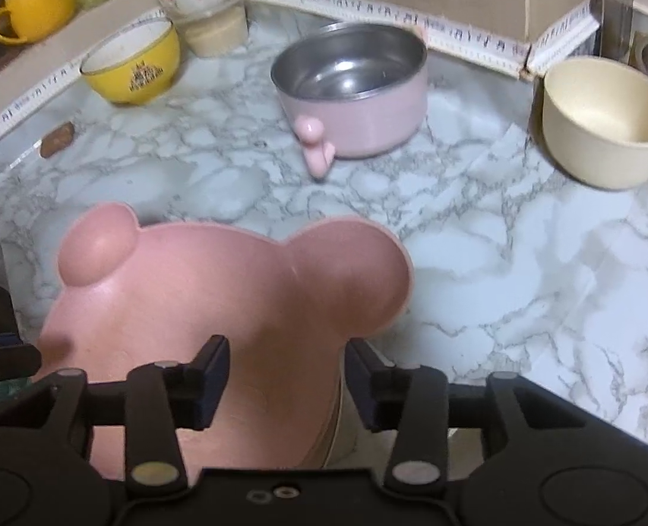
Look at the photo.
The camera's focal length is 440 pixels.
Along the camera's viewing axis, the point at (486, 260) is 27.1 centimetres out.
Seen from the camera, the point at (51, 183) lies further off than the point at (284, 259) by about 19.7 centimetres.
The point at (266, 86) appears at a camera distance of 44.4 centimetres.
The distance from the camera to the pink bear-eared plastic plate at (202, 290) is 25.9 centimetres.
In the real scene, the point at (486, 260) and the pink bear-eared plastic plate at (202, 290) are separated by 18.0 centimetres, point to point.
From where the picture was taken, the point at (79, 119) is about 51.0 centimetres away.
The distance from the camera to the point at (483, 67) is 31.4 centimetres.
